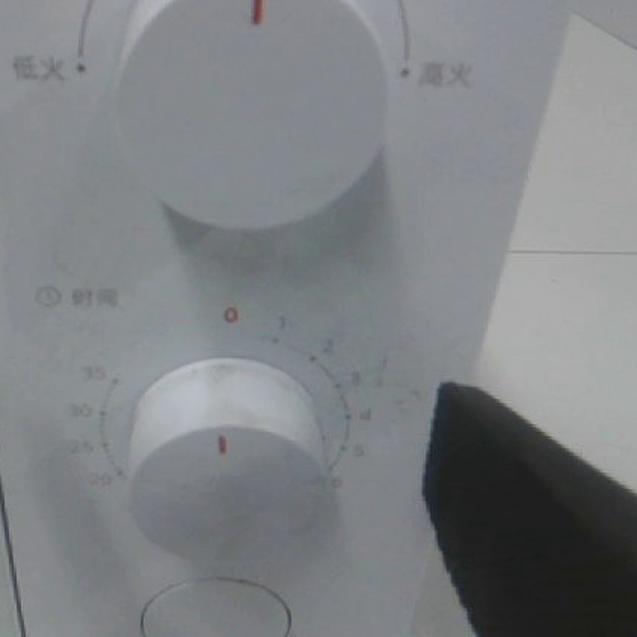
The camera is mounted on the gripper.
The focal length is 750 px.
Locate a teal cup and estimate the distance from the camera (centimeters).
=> I can't see the teal cup here.
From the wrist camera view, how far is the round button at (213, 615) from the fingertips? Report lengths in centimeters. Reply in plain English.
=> Distance from the claw tips to the round button at (213, 615) is estimated at 8.0 cm.
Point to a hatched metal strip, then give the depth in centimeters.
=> No hatched metal strip in view, so I can't say.
